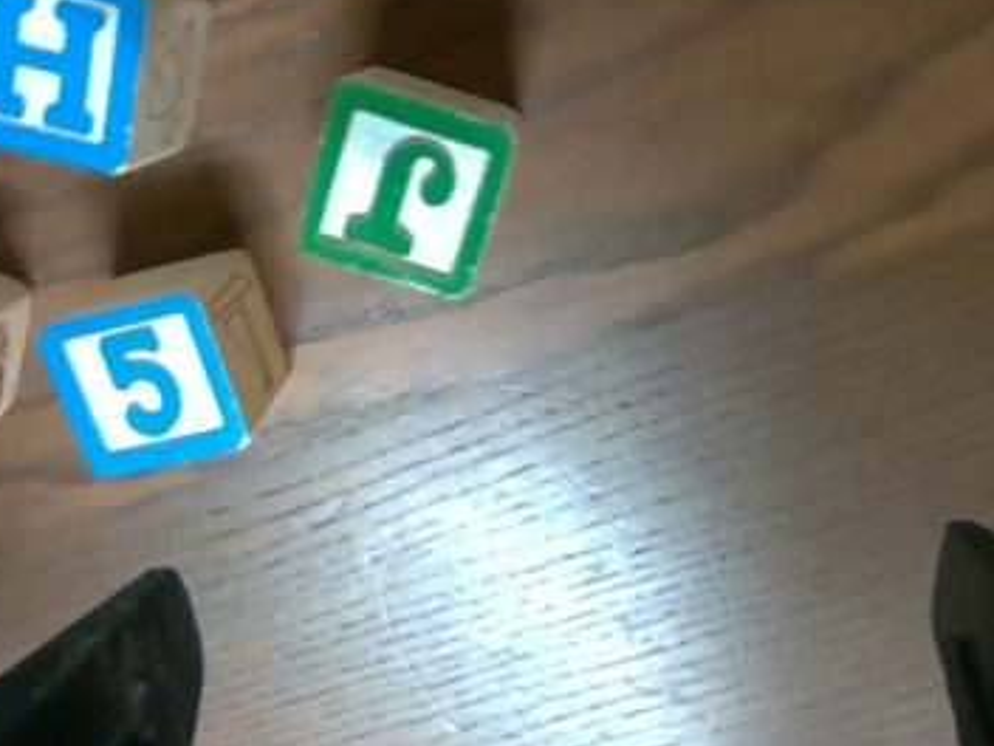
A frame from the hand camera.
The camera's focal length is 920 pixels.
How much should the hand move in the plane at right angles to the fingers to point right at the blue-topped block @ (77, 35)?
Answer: Go 7.2 cm left and 4.8 cm up.
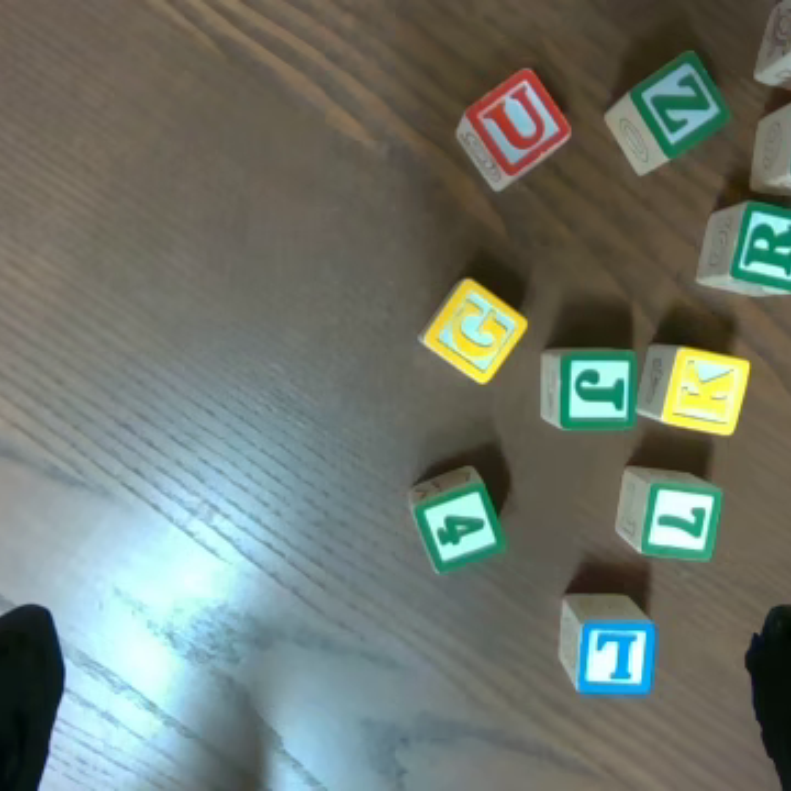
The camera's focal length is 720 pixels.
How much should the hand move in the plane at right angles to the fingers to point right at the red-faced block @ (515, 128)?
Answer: Go 4.2 cm right and 4.6 cm up.
